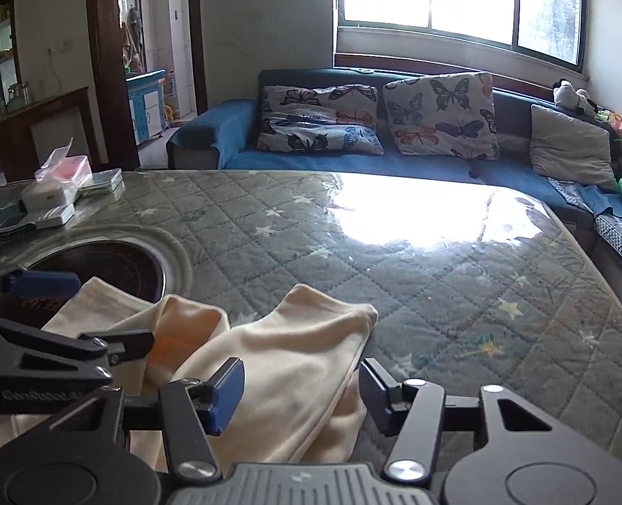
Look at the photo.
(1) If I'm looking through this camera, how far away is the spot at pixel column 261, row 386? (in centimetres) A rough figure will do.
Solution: 20
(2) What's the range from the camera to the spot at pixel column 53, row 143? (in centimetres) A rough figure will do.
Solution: 200
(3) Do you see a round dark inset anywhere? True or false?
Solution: true
